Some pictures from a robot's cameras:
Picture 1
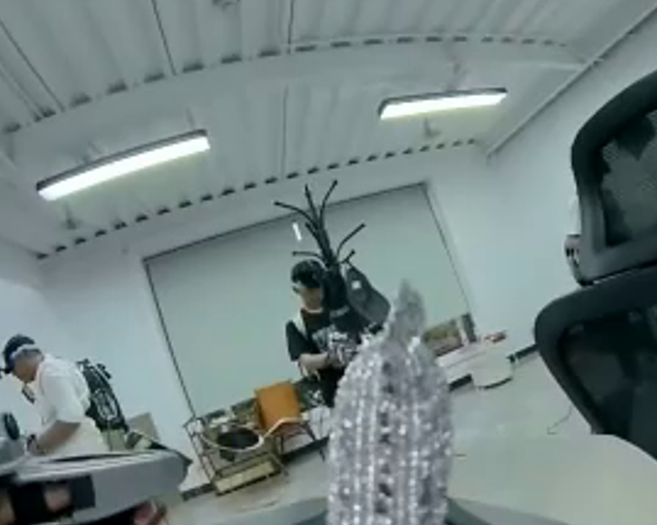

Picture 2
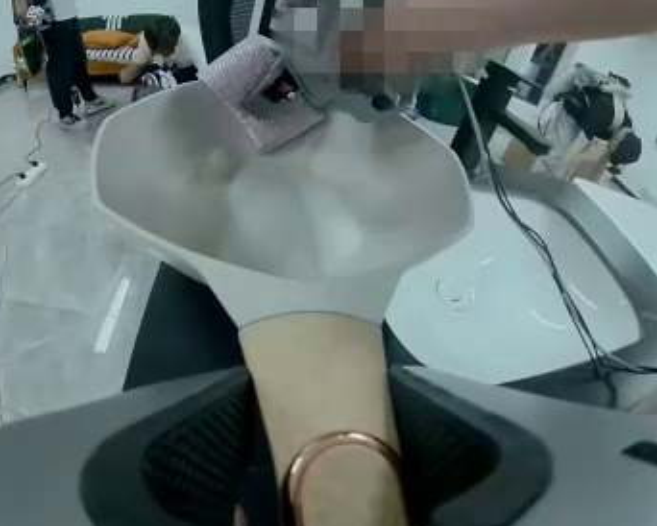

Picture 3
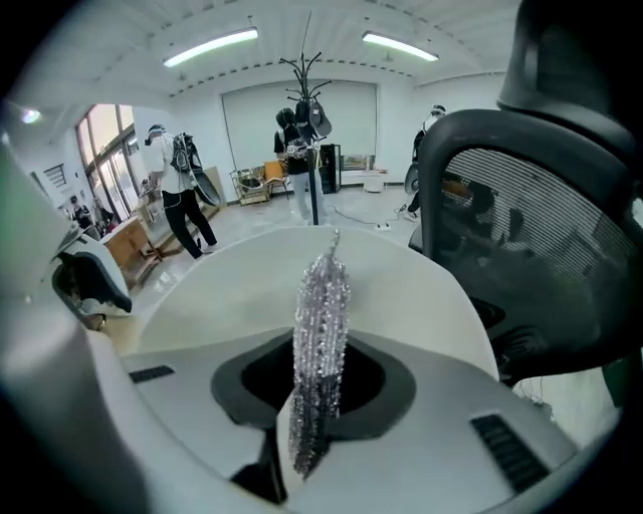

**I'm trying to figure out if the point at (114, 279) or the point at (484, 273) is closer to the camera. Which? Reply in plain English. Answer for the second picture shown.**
The point at (484, 273) is nearer the lens.

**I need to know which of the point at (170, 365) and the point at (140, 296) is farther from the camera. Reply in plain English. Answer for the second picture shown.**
I'd go with the point at (140, 296).

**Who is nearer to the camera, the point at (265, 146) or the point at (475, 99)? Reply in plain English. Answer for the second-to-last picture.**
Looks like the point at (265, 146).

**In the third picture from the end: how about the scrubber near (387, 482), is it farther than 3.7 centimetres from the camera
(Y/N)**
Y

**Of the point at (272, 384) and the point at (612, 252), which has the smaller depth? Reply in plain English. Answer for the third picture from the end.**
Should be the point at (612, 252).

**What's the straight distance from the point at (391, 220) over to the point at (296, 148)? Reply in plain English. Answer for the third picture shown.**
Around 160 centimetres, point to point.

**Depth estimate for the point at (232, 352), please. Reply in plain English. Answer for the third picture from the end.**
394 centimetres.

